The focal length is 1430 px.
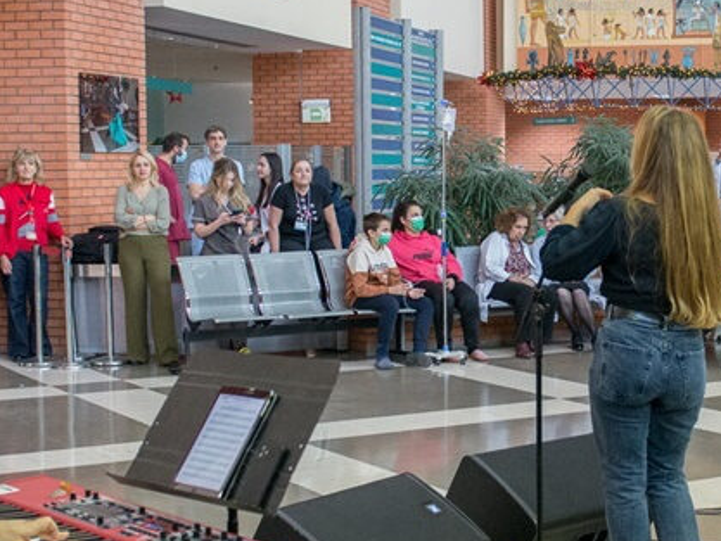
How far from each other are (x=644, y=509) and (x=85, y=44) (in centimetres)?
832

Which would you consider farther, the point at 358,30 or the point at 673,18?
the point at 673,18

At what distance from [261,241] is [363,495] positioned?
8070 millimetres

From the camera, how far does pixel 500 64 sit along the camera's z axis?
21.2 meters

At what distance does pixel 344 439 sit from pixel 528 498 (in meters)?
2.84

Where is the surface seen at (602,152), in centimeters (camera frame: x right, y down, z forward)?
(281, -137, 1640)

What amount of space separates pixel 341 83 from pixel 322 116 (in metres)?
0.43

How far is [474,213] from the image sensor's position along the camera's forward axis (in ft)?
46.6

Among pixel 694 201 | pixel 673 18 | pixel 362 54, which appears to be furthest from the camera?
pixel 673 18

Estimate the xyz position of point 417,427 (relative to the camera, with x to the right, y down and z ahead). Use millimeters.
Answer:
(330, 893, 8132)

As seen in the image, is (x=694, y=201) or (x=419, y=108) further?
(x=419, y=108)

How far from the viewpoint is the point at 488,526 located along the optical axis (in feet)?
16.6

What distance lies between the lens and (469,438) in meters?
7.79

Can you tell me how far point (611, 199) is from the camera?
4146 millimetres

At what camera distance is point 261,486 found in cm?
312

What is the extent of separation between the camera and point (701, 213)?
409cm

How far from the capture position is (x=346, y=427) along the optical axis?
815 centimetres

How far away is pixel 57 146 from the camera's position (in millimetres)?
11501

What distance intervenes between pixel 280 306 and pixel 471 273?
1895 mm

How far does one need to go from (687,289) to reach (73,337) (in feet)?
26.4

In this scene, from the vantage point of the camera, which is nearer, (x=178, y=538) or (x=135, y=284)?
(x=178, y=538)

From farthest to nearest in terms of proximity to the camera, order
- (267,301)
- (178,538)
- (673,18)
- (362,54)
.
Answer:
(673,18) > (362,54) > (267,301) > (178,538)

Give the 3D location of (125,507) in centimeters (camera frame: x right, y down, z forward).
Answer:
(-51, 52, 325)
